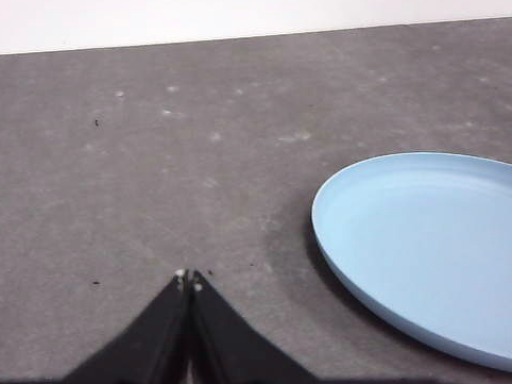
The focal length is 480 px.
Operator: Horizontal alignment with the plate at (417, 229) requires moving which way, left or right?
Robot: Right
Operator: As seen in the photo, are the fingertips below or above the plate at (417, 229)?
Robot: Below
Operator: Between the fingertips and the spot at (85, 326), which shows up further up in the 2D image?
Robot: The fingertips
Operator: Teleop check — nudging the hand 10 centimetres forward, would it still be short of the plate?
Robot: Yes
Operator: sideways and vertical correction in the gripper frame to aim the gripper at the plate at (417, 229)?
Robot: Right: 16.0 centimetres and down: 7.2 centimetres
